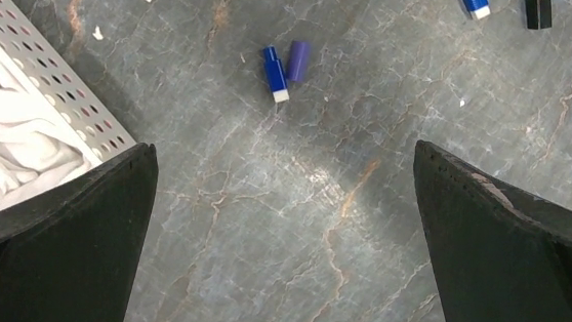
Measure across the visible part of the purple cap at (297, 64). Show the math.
True size ≈ 3.1 cm
Endpoints: (295, 81), (301, 41)
Size in the image = √((301 − 295)² + (81 − 41)²) = 40 px
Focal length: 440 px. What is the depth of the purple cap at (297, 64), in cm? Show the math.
Distance from the camera = focal length × true size / size in the image = 440 × 3.1 / 40 = 34.1 cm
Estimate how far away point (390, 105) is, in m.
0.347
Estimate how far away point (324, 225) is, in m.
0.360
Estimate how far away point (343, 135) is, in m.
0.350
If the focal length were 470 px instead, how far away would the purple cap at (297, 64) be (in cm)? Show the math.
Distance from the camera = focal length × true size / size in the image = 470 × 3.1 / 40 = 36.4 cm
